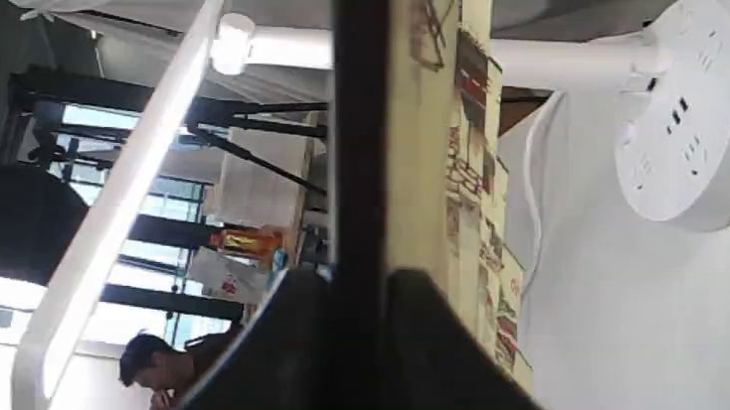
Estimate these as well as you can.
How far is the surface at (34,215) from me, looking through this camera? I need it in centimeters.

362.3cm

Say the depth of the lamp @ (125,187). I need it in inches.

14.6in

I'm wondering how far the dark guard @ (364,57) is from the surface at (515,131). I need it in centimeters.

82.8cm

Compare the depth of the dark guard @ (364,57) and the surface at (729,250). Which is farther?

the surface at (729,250)

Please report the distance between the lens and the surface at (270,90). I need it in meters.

2.764m

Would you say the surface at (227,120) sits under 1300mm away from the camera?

no

